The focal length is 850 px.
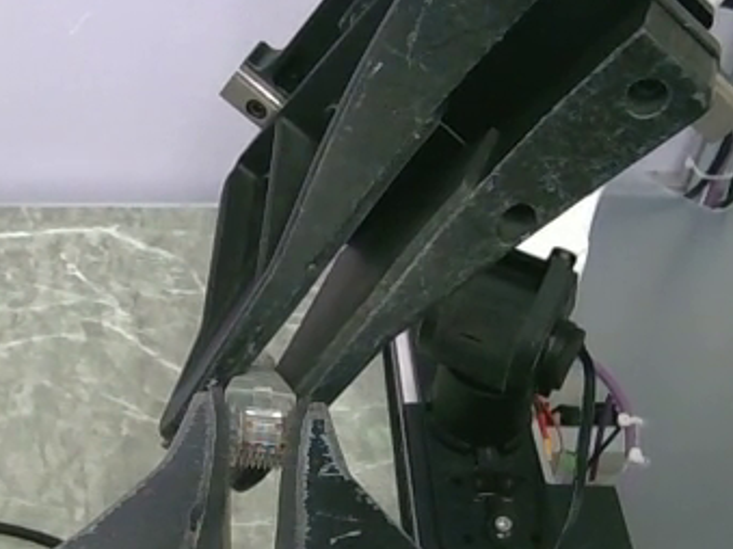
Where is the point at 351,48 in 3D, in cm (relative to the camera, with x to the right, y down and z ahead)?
(-0.3, -4.7, 18.1)

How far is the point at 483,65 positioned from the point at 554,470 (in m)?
0.416

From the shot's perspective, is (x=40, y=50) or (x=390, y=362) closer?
(x=390, y=362)

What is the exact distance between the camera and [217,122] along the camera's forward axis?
72.5cm

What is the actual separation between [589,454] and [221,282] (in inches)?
15.87

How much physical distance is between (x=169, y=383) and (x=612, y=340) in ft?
1.059

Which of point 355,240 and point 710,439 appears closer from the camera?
point 355,240

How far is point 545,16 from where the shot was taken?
0.162 meters

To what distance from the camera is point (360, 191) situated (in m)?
0.162

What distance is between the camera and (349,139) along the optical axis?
6.28 inches

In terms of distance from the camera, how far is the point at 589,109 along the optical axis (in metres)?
0.160

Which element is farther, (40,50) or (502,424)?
(40,50)

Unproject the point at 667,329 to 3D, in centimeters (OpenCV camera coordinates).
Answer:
(22.3, 4.2, 64.6)

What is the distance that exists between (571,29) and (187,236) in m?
0.561

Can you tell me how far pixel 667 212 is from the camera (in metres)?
0.757

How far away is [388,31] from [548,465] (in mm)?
434

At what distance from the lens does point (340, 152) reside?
160 mm

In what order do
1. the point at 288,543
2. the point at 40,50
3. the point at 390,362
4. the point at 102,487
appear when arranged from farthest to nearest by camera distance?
1. the point at 40,50
2. the point at 390,362
3. the point at 102,487
4. the point at 288,543

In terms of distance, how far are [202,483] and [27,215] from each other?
0.657m

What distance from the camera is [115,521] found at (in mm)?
88

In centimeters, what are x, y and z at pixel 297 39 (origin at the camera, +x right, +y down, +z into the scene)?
(-1.7, -5.7, 21.0)

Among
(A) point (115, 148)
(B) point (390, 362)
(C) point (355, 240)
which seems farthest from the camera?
(A) point (115, 148)

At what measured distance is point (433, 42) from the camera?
155 millimetres
